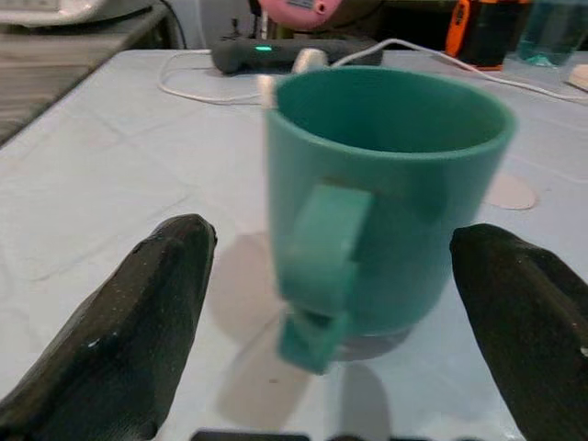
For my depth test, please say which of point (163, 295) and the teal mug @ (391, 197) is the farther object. The teal mug @ (391, 197)
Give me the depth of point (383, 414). 0.132 m
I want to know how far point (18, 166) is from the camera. 0.268 m
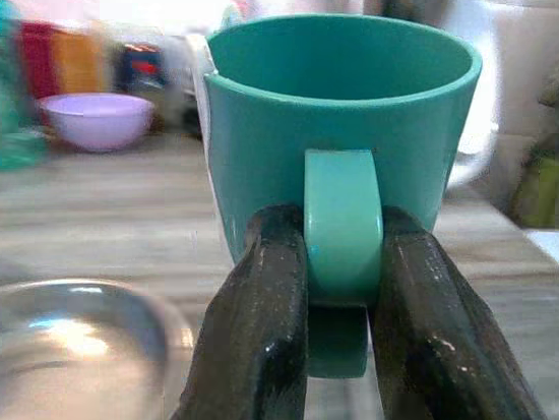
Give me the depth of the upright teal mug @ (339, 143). 0.086 m
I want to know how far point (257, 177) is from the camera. 0.101 m
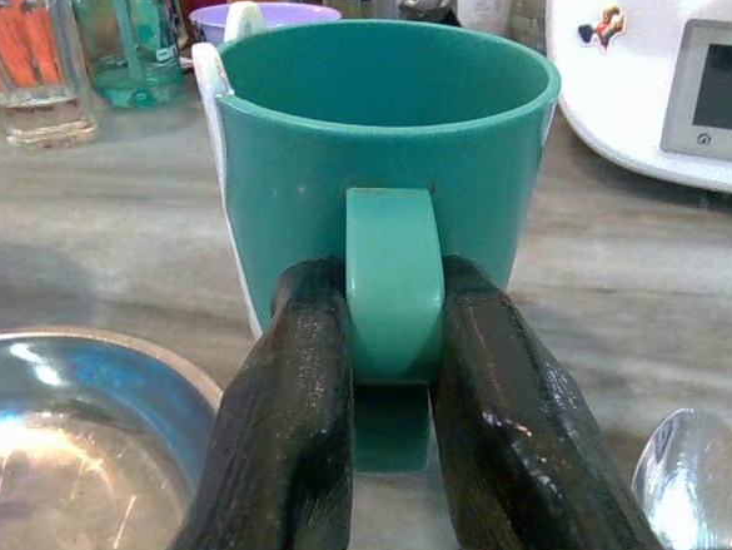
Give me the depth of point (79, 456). 0.150 m
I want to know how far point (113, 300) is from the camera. 0.223 m
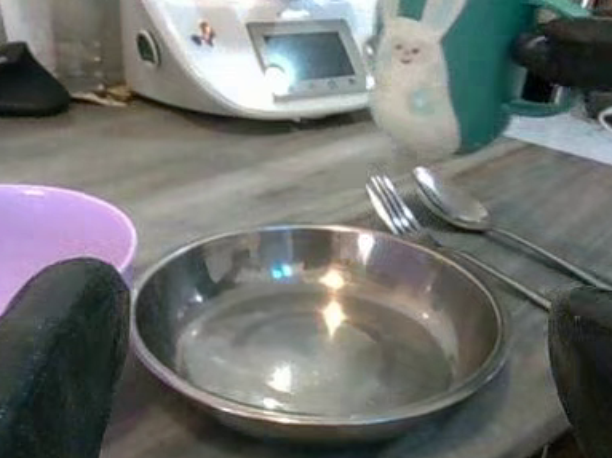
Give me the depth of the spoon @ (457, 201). 0.429 m
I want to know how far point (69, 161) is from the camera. 0.522 m
